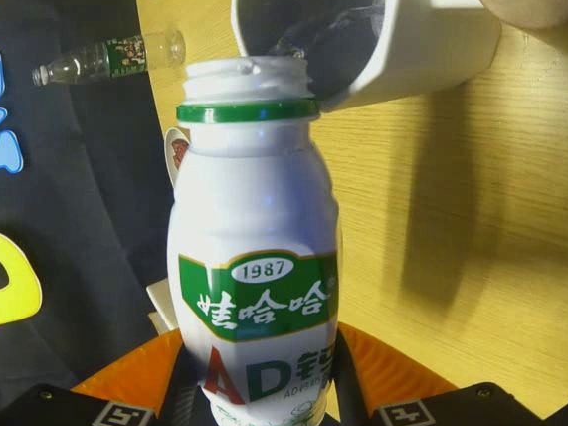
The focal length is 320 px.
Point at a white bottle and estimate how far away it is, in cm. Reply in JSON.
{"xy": [256, 228], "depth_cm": 8.1}
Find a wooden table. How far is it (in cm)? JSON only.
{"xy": [519, 208], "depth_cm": 14.9}
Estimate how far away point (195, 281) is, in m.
0.086
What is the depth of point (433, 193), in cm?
19.7
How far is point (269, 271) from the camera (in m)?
0.083
